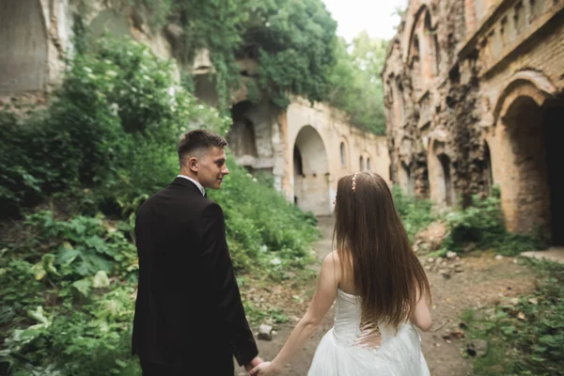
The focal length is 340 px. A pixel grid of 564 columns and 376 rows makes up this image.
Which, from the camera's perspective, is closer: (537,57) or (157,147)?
(537,57)

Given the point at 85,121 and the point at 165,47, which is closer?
the point at 85,121

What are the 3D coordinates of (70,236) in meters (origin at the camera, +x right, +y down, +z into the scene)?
(-2.95, 0.67, 4.79)

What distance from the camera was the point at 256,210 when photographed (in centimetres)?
934

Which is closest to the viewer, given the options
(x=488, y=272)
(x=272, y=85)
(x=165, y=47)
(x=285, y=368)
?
(x=285, y=368)

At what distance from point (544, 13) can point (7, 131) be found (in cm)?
853

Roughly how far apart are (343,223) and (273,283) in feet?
15.8

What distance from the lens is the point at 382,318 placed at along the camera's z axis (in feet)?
5.65

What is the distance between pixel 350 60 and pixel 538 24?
2056 cm

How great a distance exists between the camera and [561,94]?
4938 mm

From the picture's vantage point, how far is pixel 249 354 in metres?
1.89

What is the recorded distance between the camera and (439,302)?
5.38 m

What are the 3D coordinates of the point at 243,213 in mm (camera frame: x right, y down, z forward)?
(-961, 653, 8680)

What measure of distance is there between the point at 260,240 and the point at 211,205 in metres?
6.21

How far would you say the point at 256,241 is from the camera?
753cm

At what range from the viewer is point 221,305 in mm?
1817

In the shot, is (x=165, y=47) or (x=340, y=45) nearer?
(x=165, y=47)

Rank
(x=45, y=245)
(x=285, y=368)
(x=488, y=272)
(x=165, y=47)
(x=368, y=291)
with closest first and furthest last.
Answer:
(x=368, y=291)
(x=285, y=368)
(x=45, y=245)
(x=488, y=272)
(x=165, y=47)

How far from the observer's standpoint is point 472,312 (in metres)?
4.55

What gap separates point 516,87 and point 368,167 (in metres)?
22.4

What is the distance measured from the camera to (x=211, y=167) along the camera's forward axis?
2.07m

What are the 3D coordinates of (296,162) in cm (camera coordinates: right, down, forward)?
(99, -175, 2325)

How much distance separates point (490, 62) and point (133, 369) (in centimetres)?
793
